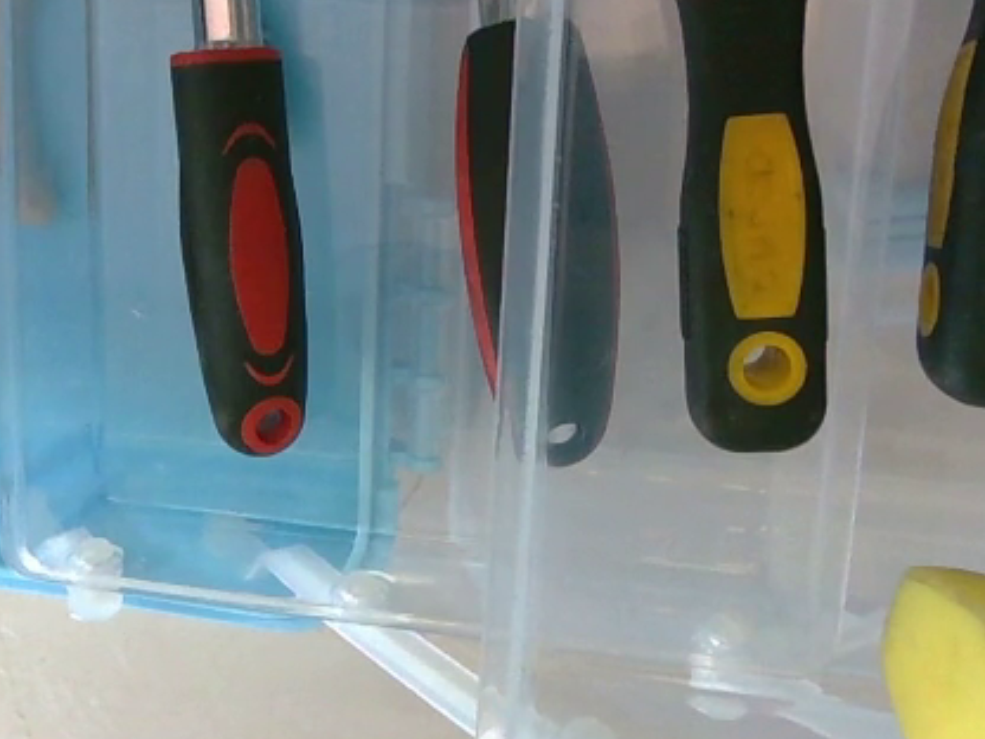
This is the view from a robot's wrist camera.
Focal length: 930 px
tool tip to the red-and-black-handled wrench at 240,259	7 cm
